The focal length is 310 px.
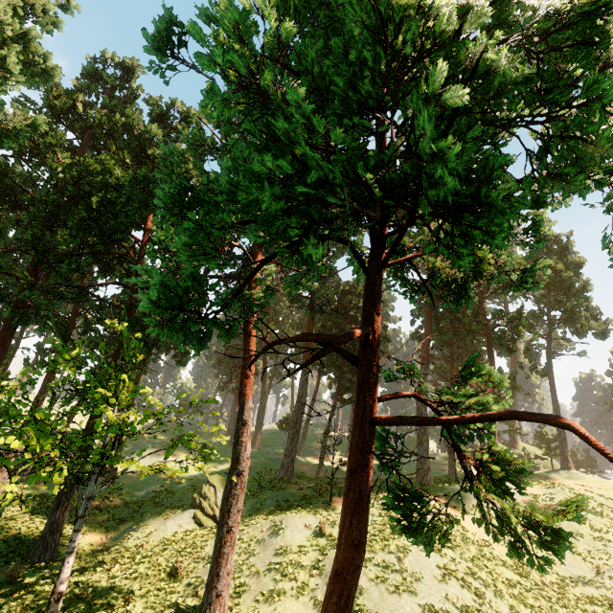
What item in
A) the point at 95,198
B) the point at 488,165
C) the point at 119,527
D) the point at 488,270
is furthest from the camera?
the point at 119,527

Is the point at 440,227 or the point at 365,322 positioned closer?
the point at 440,227

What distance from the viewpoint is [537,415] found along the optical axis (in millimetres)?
3002

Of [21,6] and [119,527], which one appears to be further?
[119,527]

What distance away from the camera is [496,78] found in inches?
103

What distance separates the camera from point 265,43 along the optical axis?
2.22m

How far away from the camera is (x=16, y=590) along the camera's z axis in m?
14.5

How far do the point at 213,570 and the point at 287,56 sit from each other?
18063 mm

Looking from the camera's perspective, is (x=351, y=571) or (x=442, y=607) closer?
(x=351, y=571)

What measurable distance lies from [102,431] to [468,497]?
25.3 m

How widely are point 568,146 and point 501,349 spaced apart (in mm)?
46997

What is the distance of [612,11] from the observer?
8.16ft

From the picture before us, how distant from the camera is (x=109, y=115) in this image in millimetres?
23531

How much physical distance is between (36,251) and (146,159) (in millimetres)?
12663

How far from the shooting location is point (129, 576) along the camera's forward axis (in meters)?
15.4

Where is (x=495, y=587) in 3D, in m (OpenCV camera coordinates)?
(9.41, 13.99, 15.25)

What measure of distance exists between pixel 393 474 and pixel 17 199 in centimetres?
2812

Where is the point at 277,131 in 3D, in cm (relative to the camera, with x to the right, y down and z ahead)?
(-23, -135, 237)

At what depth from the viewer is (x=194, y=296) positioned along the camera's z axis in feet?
134

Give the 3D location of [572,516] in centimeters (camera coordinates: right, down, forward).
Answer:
(400, 316, 461)

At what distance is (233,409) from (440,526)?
62778mm

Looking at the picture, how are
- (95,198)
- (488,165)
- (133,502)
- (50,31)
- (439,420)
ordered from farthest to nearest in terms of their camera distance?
(133,502) > (95,198) > (50,31) > (439,420) > (488,165)

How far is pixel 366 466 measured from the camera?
5.19m
